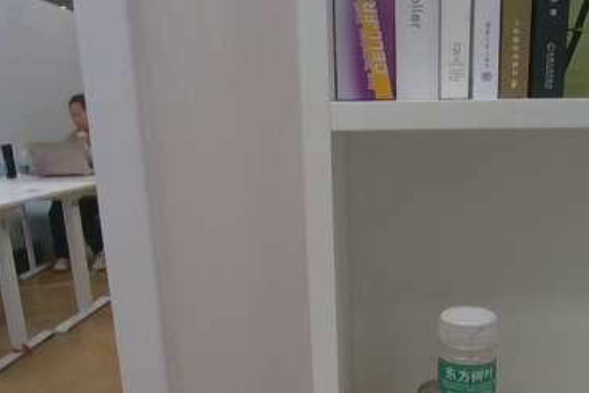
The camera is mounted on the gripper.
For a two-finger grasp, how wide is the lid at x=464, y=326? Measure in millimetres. 40
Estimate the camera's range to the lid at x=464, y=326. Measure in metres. 0.422
